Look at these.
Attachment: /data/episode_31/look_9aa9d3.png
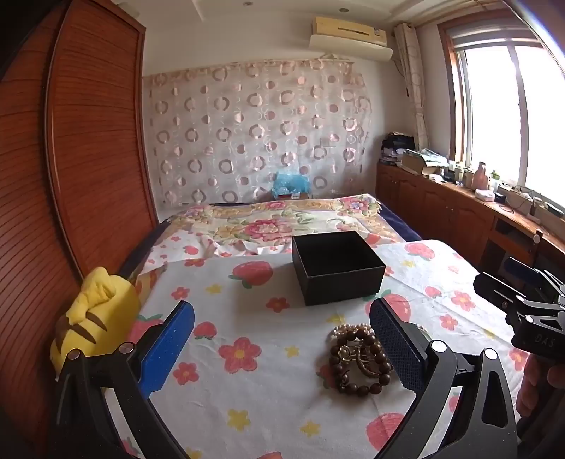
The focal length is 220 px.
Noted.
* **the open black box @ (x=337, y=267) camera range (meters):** 0.4
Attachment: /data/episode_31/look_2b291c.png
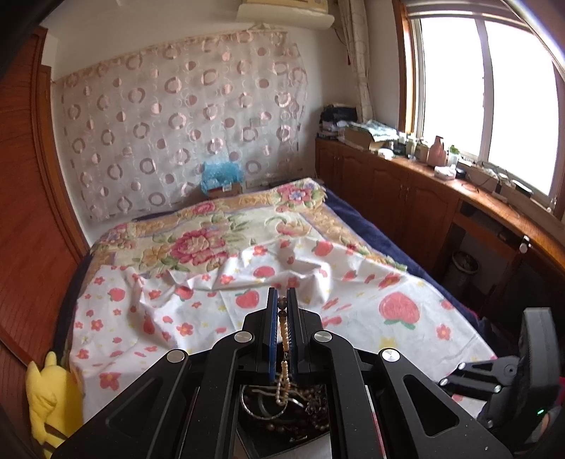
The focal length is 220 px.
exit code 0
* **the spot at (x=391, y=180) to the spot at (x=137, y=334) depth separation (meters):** 0.8
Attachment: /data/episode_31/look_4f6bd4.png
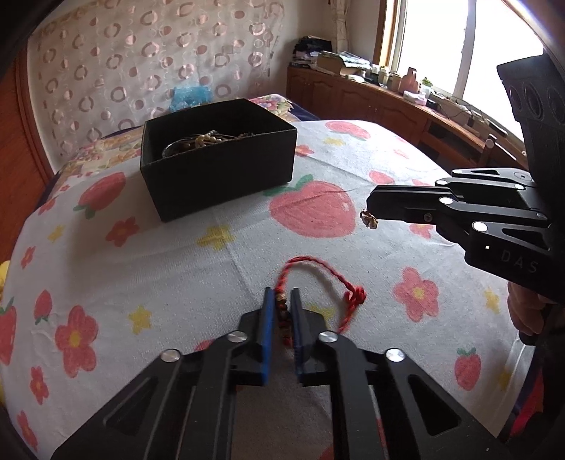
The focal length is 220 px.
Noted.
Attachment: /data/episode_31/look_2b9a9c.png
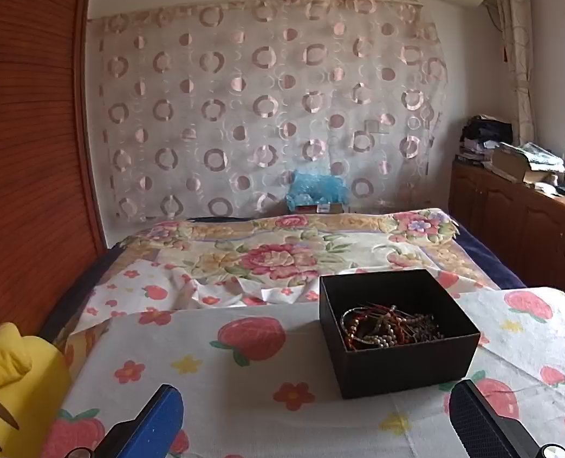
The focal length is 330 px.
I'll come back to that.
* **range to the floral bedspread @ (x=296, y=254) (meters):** 1.2
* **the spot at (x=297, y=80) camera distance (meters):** 1.9
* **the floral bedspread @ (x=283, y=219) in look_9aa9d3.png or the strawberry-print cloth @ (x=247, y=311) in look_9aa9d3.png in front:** strawberry-print cloth
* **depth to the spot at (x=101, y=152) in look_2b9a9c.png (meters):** 2.0
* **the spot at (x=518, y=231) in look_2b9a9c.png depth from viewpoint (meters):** 1.5
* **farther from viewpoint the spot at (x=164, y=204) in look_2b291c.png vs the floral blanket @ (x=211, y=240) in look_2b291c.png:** spot at (x=164, y=204) in look_2b291c.png
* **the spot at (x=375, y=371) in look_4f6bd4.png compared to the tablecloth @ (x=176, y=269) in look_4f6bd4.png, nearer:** spot at (x=375, y=371) in look_4f6bd4.png
